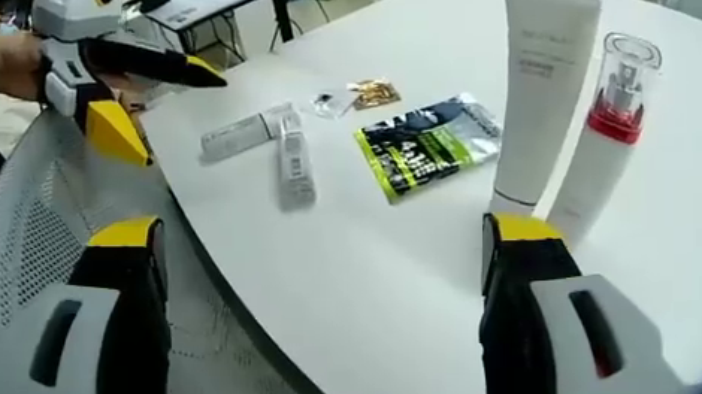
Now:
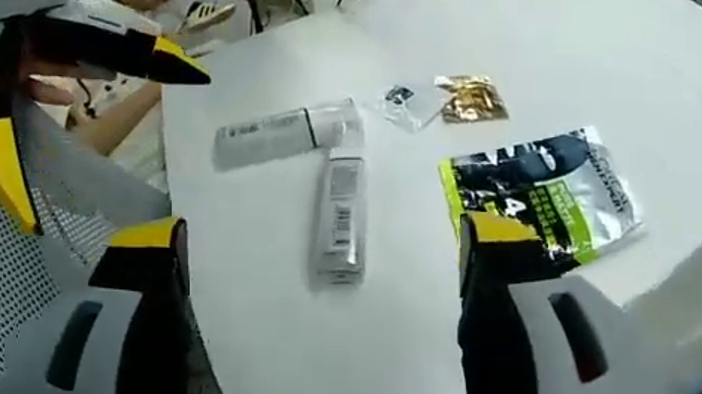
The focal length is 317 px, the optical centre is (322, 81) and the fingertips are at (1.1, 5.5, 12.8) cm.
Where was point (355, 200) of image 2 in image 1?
[301, 152]
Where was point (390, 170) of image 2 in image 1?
[322, 142]
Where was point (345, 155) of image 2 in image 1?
[292, 132]
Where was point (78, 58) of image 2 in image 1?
[127, 71]
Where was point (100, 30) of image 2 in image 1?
[146, 50]
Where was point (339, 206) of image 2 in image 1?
[292, 158]
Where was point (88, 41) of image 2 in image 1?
[136, 58]
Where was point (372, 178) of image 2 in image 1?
[311, 146]
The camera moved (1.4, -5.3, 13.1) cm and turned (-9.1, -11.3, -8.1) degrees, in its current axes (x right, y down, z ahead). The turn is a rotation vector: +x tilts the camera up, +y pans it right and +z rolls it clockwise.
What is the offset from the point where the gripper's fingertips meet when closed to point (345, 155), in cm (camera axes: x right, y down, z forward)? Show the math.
Same point in image 1: (292, 132)
Lens distortion: small
With the camera's turn undone = (292, 132) rotated by (9.1, 11.3, 8.1) degrees = (351, 81)
Disparity in y = 81 − 155 = -74 px
Pixels from centre = 81 − 81 = 0 px
Depth = (focal length × move down − pixels from centre × move ahead) / disparity = (317 × (-5.3) − 0 × 13.1) / (-74) = (-1680.1 − 0) / (-74) = -1680.1 / (-74) = 22.7 cm
Right of the camera = (x − centre x) × depth / focal length = (345 − 322) × 22.7 / 317 = 1.6 cm
Down from the camera = (y − centre y) × depth / focal length = (155 − 81) × 22.7 / 317 = 5.3 cm
From the fingertips = (right, down, depth) − fingertips = (1.6, 5.3, 22.7) − (1.1, 5.5, 12.8) = (0.5, -0.2, 9.9) cm
Is that point where the fingertips would close? no
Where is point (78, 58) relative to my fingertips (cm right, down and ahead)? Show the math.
Same point in image 1: (127, 71)
Lens distortion: too large to triangulate
Depth by eye ≈ 16.7 cm
Right of the camera ≈ -16.6 cm
Down from the camera ≈ -1.6 cm
From the fingertips = (right, down, depth) − fingertips = (-16.6, -1.6, 16.7) − (1.1, 5.5, 12.8) = (-17.7, -7.1, 3.9) cm
Is that point where the fingertips would close? no
